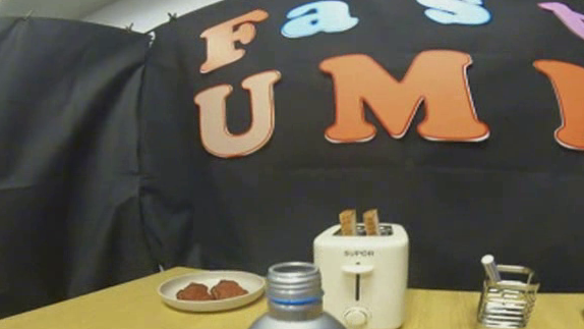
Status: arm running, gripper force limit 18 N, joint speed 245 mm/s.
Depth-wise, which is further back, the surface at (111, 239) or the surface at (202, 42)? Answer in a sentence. My answer is the surface at (202, 42).
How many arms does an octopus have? Eight arms
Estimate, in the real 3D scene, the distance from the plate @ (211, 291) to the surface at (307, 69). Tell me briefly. Approximately 28.5 in.
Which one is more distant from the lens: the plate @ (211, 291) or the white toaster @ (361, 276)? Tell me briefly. The plate, I'd say.
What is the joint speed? 245 mm/s
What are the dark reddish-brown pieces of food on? A plate
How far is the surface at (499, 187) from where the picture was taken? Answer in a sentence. I'd say 27.2 in.
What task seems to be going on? A robot seems to be preparing a breakfast with toast.
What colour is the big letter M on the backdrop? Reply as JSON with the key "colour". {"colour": "orange"}
